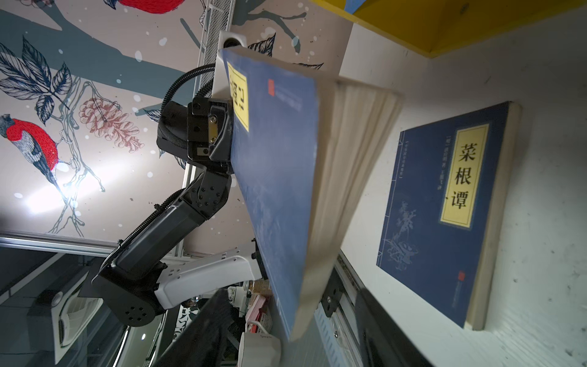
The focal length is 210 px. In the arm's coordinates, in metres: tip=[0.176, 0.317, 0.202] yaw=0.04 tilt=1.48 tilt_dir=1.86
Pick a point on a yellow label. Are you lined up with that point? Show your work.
Yellow label: at (471, 138)
Going straight down, the gripper lands at: (529, 330)
Offset right in the picture ≈ 0.056 m, ignoring height (the point only appears left of the landing spot because of the viewpoint)
Offset up in the picture ≈ 0.136 m
Picture right, in the arm's axes = (cos(yaw), sin(yaw)) = (cos(0.04), sin(0.04)) = (0.999, 0.040)
Picture up, in the arm's axes = (-sin(yaw), cos(yaw)) = (-0.040, 0.999)
Move = offset right · picture right + offset up · picture up = 0.056 · (0.999, 0.040) + 0.136 · (-0.040, 0.999) = (0.051, 0.138) m
New position = tip + move = (0.176, 0.317) + (0.051, 0.138) = (0.227, 0.455) m
Length of the move = √(0.051² + 0.138²) = 0.147 m
Lined up (within 0.02 m)? 0.147 ≥ 0.02, so no
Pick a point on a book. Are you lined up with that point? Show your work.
Book: at (455, 154)
Going straight down, the gripper lands at: (529, 330)
Offset right in the picture ≈ 0.037 m, ignoring height (the point only appears left of the landing spot because of the viewpoint)
Offset up in the picture ≈ 0.137 m
Picture right, in the arm's axes = (cos(yaw), sin(yaw)) = (cos(0.04), sin(0.04)) = (0.999, 0.040)
Picture up, in the arm's axes = (-sin(yaw), cos(yaw)) = (-0.040, 0.999)
Move = offset right · picture right + offset up · picture up = 0.037 · (0.999, 0.040) + 0.137 · (-0.040, 0.999) = (0.031, 0.138) m
New position = tip + move = (0.176, 0.317) + (0.031, 0.138) = (0.207, 0.455) m
Length of the move = √(0.031² + 0.138²) = 0.141 m
Lined up (within 0.02 m)? 0.141 ≥ 0.02, so no
